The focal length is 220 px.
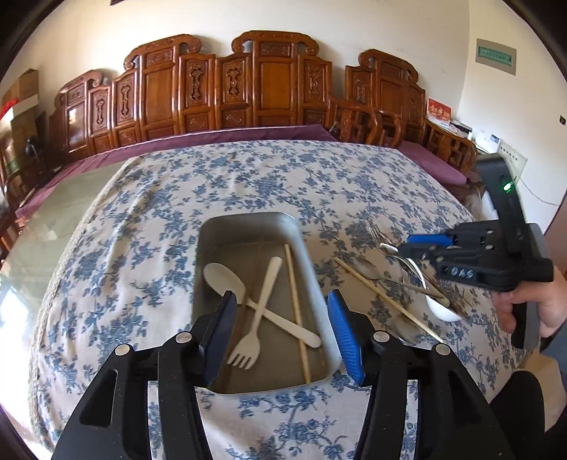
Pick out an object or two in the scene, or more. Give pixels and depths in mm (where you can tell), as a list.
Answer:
- floral tablecloth (284, 184): 448 mm
- cream fork (253, 333): 216 mm
- bare glass strip (71, 209)
- grey metal tray (248, 223): 287 mm
- white ceramic spoon (441, 310): 212 mm
- cream spoon (227, 280): 246 mm

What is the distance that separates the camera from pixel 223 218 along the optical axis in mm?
274

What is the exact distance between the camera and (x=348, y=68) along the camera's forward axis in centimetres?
103.6

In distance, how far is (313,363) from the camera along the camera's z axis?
0.196 meters

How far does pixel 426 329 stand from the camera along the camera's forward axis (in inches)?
8.53

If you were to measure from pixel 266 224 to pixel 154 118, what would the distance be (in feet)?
4.167

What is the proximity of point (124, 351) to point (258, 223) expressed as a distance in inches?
9.45

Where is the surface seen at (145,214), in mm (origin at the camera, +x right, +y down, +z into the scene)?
(-260, -50, 352)

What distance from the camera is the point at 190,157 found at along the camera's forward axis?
528 mm

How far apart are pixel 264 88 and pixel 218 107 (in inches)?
11.64

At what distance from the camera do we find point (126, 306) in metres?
0.218

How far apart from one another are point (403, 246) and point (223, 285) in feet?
0.708

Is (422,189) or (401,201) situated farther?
(422,189)

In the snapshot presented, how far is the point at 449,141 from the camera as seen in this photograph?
1044 millimetres

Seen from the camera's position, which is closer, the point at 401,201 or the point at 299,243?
the point at 299,243

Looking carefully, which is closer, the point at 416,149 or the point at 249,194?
the point at 249,194

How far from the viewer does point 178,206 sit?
0.370 meters

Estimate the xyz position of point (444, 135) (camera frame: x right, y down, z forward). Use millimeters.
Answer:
(1124, -737, 1077)
